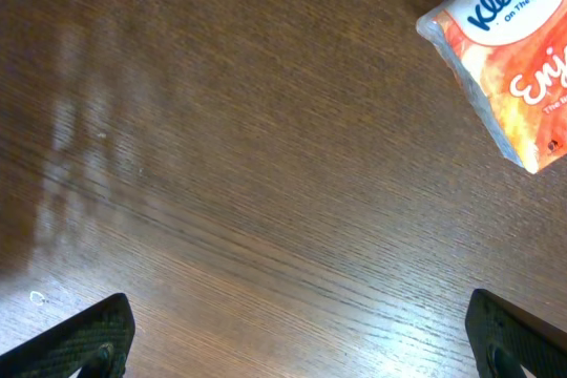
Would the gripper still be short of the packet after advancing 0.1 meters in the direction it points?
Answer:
No.
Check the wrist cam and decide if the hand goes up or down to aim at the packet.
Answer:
Up.
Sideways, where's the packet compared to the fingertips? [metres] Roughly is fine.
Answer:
0.08 meters to the right.
